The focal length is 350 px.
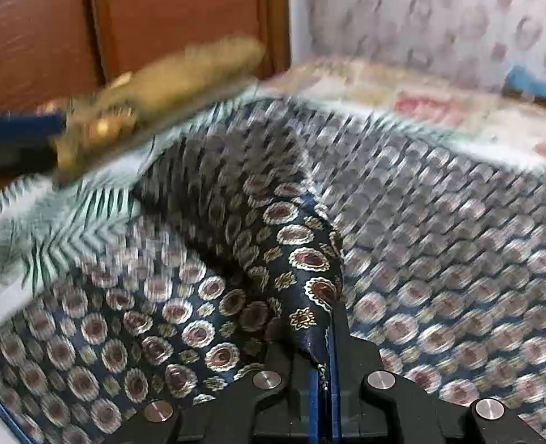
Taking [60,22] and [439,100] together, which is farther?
[439,100]

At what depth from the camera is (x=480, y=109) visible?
109.6cm

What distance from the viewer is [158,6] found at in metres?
0.861

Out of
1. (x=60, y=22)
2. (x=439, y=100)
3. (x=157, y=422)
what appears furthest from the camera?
(x=439, y=100)

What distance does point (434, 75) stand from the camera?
183.0cm

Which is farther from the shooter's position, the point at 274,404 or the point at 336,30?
the point at 336,30

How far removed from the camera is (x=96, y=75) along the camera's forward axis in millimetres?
821

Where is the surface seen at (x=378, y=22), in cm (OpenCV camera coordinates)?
(60.7, -123.5, 184.6)

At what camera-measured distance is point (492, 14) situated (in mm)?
1408

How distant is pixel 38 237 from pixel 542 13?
7.181 feet

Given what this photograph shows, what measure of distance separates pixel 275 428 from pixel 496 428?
0.049 metres

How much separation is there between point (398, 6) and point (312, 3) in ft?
1.963

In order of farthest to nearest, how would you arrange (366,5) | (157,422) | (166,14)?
(366,5) → (166,14) → (157,422)

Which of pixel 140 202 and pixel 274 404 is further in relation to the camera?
pixel 140 202

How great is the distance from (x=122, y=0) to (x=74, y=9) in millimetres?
141

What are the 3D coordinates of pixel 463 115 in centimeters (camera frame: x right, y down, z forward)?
(65.1, -37.5, 105.8)

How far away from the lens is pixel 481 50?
5.138 ft

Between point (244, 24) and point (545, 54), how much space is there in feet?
5.259

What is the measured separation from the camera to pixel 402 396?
0.231ft

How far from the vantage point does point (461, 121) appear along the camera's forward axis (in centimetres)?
102.9

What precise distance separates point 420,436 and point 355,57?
93.10 inches

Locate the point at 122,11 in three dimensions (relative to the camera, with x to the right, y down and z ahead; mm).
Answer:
(-432, -566, 772)

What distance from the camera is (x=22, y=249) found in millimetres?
228
